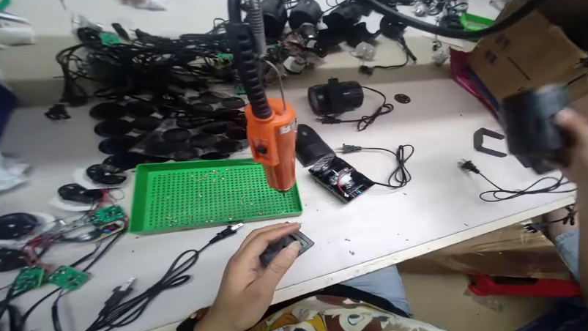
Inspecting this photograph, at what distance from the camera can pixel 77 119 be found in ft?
1.762

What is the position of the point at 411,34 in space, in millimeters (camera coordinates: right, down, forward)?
(386, -559, 783)

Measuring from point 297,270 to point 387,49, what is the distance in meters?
0.839

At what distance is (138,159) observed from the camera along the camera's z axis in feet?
1.608

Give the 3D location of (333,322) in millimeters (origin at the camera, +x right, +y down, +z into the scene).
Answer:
(37, 208, 208)

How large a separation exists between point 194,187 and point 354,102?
1.271 feet

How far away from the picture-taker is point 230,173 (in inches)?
18.21

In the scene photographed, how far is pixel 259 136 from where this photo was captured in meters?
0.176

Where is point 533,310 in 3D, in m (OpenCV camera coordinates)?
(1.094, 0.883, 0.794)

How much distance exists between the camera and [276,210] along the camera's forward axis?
0.414 metres

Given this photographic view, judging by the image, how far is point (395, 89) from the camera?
0.649 metres

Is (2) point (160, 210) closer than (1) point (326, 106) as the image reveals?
Yes

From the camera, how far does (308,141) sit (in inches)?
18.70

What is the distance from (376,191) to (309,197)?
0.136m

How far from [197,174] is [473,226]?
0.545 meters

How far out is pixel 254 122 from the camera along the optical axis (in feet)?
0.557

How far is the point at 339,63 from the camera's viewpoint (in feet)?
2.279

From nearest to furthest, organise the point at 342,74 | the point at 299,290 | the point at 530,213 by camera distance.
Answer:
1. the point at 299,290
2. the point at 530,213
3. the point at 342,74

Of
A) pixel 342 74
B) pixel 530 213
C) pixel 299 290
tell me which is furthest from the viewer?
pixel 342 74

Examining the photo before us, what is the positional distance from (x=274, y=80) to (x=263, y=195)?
383 mm

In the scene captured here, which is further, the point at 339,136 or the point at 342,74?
the point at 342,74

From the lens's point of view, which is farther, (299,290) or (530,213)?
(530,213)

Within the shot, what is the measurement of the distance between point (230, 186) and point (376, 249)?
296 millimetres
